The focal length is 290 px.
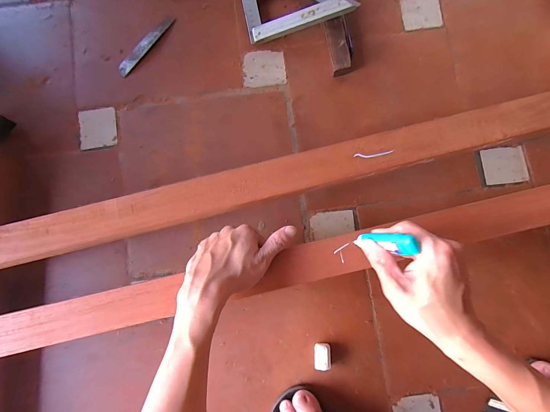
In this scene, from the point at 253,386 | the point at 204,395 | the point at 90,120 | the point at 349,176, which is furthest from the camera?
the point at 90,120

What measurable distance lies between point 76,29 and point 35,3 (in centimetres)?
10.2

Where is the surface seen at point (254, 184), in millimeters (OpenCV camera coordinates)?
(-28, -28, 384)

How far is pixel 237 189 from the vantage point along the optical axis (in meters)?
0.384

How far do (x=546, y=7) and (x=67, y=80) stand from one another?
0.879 meters

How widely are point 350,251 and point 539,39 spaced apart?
0.538 meters

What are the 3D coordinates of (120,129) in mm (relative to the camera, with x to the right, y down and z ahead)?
(-273, -134, 504)

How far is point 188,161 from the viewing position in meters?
0.486

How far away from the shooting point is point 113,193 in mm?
482

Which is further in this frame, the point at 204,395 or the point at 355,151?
the point at 355,151

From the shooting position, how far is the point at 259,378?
1.451 feet

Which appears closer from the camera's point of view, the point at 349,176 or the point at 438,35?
the point at 349,176

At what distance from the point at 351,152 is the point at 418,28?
32.3cm

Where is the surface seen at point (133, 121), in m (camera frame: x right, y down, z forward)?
(-0.249, -0.148, 0.502)

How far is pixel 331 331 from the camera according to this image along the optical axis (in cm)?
45.0

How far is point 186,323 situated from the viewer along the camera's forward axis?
29.7cm

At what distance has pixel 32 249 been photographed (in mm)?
372

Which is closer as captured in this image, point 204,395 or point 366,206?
point 204,395

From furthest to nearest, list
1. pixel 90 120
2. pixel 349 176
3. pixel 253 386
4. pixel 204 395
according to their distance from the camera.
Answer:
pixel 90 120
pixel 253 386
pixel 349 176
pixel 204 395

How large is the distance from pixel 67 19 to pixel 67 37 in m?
0.036

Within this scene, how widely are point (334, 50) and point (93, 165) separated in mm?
457

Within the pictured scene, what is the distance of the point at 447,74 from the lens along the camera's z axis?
1.664 feet

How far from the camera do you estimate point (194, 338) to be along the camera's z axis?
0.286 metres
